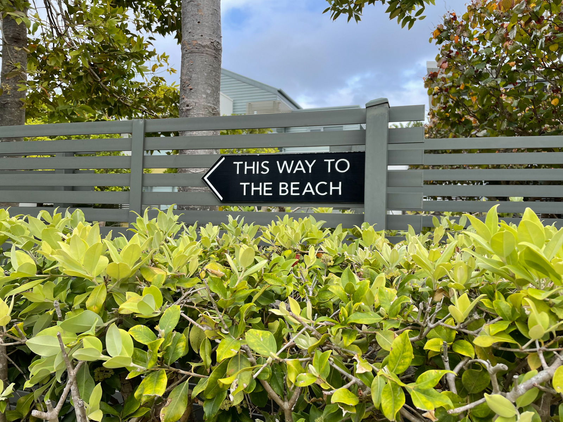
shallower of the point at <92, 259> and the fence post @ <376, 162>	The point at <92, 259>.
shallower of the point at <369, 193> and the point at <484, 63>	The point at <369, 193>.
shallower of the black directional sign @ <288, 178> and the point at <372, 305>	The point at <372, 305>.
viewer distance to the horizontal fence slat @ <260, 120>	8.8 ft.
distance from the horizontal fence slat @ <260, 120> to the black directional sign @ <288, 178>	1.2 ft.
